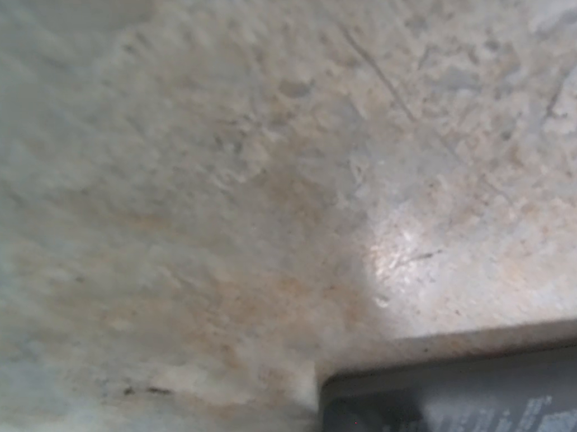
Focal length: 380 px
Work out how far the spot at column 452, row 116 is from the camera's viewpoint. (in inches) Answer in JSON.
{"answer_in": 2.3}
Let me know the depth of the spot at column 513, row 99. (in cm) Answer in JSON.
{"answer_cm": 5.7}
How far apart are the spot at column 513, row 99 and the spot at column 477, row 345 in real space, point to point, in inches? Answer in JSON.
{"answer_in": 2.2}
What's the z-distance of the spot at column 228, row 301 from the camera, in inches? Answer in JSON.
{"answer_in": 2.8}
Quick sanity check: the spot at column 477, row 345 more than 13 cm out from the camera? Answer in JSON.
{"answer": false}
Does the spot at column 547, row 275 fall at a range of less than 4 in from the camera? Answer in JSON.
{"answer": true}
